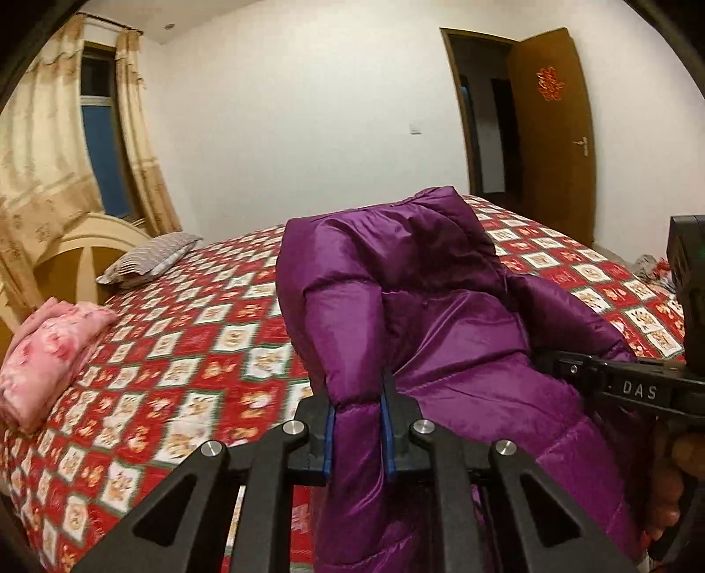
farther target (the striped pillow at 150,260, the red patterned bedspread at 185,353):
striped pillow
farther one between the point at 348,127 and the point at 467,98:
point at 467,98
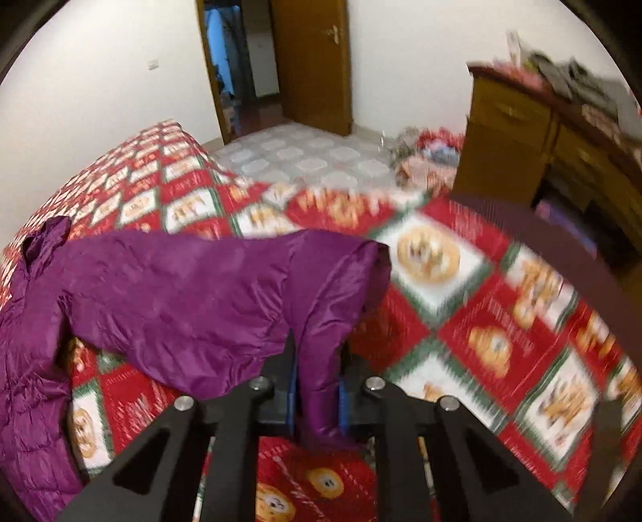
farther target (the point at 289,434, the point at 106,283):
point at 106,283
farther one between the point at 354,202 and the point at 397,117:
point at 397,117
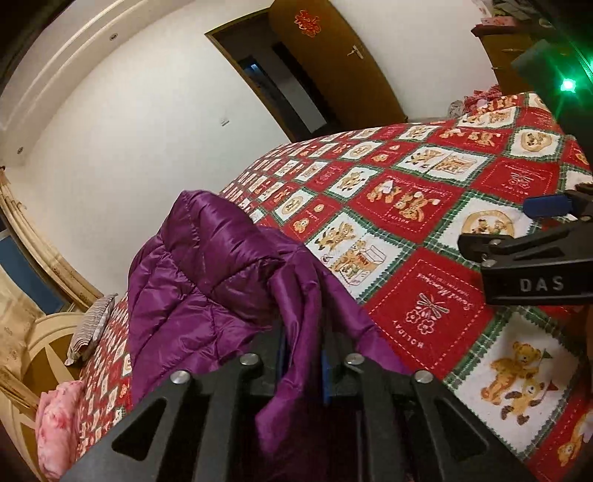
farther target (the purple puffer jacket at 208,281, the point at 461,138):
point at 461,138
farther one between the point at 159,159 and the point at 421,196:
point at 159,159
